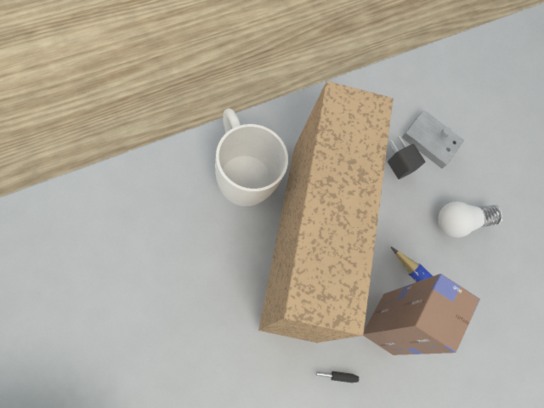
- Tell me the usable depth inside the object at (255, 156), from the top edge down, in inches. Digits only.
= 2.7
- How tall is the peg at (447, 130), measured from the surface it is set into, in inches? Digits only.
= 0.3
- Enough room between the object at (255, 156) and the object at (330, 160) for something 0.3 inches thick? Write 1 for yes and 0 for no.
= 1
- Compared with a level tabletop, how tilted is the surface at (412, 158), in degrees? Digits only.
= 1
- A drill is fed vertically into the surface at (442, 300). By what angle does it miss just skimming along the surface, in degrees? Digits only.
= 90
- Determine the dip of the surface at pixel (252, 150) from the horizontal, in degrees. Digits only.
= 82
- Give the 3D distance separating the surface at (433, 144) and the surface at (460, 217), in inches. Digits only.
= 4.3
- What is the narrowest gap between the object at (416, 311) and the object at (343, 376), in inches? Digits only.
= 1.7
